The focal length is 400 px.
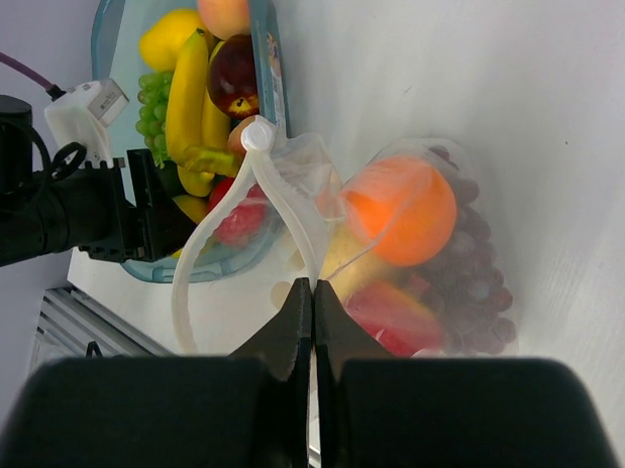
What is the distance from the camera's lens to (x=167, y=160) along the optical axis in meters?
0.49

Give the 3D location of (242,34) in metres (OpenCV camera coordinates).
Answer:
(-0.073, -0.210, 0.417)

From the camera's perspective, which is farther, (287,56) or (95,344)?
(95,344)

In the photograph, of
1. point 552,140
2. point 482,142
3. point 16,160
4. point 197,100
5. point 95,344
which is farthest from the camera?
point 95,344

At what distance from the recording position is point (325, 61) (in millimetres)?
430

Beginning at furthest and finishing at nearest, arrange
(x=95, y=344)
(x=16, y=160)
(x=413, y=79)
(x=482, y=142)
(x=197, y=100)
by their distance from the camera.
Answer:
(x=95, y=344)
(x=197, y=100)
(x=413, y=79)
(x=482, y=142)
(x=16, y=160)

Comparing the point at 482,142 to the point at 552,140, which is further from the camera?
the point at 482,142

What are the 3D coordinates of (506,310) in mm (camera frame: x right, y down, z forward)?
(168, 66, 337)

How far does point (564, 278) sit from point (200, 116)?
1.315 ft

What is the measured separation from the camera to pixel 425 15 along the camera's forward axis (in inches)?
14.87

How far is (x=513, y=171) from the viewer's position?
0.34m

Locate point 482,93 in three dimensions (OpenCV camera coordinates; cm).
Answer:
(15.3, -12.7, 35.3)

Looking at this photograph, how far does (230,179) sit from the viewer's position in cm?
41.1

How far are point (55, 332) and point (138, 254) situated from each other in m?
0.45

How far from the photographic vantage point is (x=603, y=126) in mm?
309

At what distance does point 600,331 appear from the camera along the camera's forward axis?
12.19 inches

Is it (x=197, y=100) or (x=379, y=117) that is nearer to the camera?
(x=379, y=117)

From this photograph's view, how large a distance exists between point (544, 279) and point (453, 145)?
141 mm

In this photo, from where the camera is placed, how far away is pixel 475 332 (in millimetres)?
330

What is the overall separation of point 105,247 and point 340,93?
27.7 centimetres

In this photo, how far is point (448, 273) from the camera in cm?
33.5

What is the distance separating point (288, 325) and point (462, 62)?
0.35 metres

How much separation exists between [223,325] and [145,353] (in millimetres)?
155
